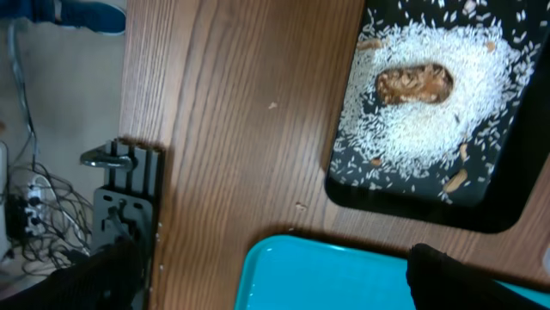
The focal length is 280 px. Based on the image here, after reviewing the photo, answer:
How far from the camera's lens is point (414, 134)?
281 millimetres

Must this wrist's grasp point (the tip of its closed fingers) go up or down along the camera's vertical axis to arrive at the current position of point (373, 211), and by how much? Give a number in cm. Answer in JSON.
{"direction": "down", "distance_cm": 2.4}

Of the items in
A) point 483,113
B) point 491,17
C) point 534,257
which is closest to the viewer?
point 491,17

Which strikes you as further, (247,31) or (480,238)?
(480,238)

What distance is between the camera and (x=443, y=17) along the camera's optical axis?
251 mm

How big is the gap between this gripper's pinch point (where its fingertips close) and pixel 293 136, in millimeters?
210

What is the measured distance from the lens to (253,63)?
0.923ft

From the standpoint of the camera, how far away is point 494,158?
11.05 inches

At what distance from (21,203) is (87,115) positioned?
551 mm

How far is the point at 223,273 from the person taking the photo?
35.2 centimetres

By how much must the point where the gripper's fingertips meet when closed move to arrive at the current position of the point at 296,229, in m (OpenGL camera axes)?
(0.025, -0.052, -0.231)

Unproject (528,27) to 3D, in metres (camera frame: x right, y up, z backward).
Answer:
(0.226, 0.114, -0.248)

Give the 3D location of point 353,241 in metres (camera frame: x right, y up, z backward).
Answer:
(0.090, -0.099, -0.323)

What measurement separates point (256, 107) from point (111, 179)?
183mm

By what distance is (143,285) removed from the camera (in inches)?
14.04

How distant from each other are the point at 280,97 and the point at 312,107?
3.4 cm

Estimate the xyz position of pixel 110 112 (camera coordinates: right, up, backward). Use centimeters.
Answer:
(-64.2, 16.9, -107.3)

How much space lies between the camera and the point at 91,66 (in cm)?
103.6

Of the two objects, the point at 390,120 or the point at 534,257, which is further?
the point at 534,257

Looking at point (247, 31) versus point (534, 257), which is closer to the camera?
point (247, 31)

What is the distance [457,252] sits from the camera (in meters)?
0.314

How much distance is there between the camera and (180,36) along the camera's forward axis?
281 millimetres

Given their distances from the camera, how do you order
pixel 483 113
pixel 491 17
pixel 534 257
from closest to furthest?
pixel 491 17 < pixel 483 113 < pixel 534 257

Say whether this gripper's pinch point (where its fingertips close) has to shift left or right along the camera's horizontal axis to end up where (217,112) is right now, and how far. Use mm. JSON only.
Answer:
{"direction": "left", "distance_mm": 61}

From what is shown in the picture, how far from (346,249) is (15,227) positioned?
158.4 cm

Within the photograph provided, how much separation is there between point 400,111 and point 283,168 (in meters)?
0.133

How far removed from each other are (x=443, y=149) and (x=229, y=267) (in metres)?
0.279
